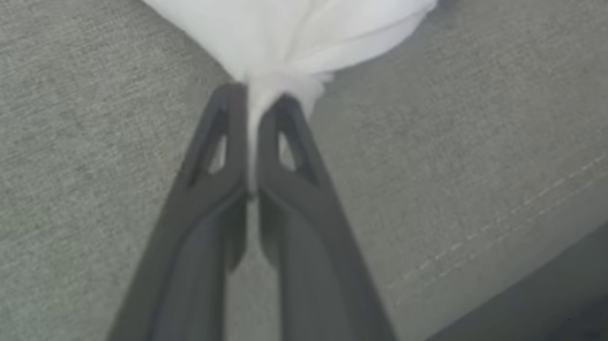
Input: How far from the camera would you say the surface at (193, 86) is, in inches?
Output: 6.7 inches
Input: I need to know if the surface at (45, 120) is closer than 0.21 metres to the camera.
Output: yep
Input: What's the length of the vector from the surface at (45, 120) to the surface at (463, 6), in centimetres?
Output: 14.0 centimetres
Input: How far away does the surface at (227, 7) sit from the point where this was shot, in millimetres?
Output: 144 millimetres
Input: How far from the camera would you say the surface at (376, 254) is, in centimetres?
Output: 18.6 centimetres
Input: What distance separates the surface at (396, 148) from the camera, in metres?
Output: 0.186 metres
